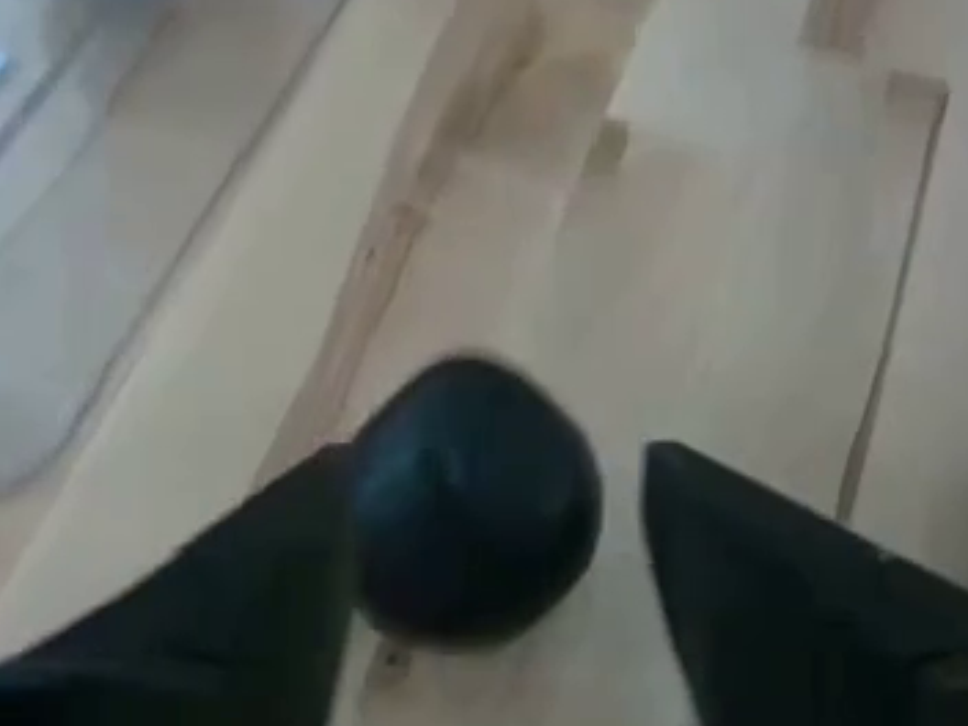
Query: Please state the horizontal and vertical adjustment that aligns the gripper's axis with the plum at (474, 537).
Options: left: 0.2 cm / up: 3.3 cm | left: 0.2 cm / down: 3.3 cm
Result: left: 0.2 cm / down: 3.3 cm
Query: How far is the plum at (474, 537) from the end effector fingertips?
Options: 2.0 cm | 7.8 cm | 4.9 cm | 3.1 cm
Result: 4.9 cm
